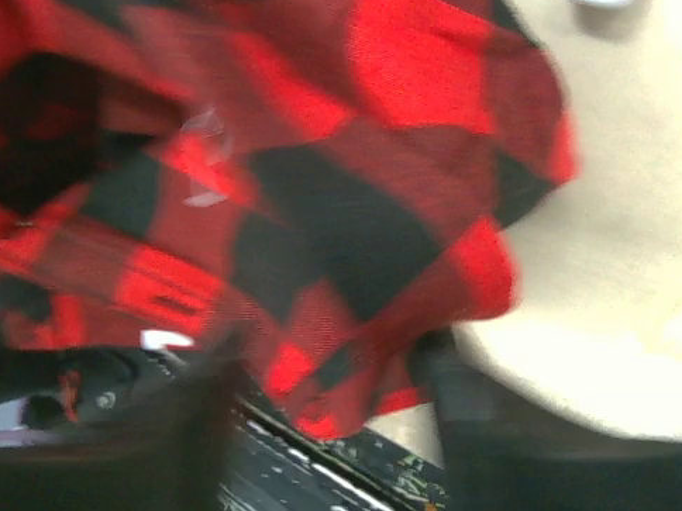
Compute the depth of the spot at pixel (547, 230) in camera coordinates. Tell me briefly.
Roughly 27.6 cm.
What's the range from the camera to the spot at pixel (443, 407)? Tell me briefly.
Approximately 12.4 cm.
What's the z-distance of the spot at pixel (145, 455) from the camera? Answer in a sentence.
That's 7.7 cm.
